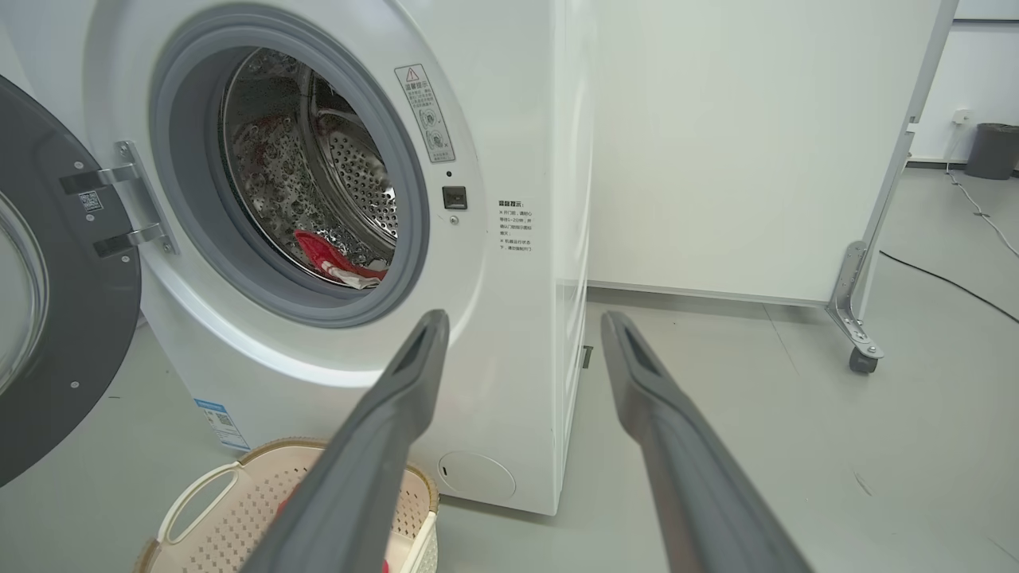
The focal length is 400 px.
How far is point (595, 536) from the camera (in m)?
0.496
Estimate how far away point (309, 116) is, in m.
0.662
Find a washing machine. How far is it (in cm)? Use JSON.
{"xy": [295, 169], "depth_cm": 65.8}
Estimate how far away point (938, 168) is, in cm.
199.2
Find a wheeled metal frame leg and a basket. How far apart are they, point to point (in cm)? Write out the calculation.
Wheeled metal frame leg: at (864, 356), depth ≈ 71.3 cm
Basket: at (210, 547), depth ≈ 41.6 cm
Gap in the image plane ≈ 100.7 cm
Depth gap = 71.3 - 41.6 = 29.7 cm
Total distance = √(gap in the image plane² + depth gap²) = √(100.7² + 29.7²) = 105.0 cm
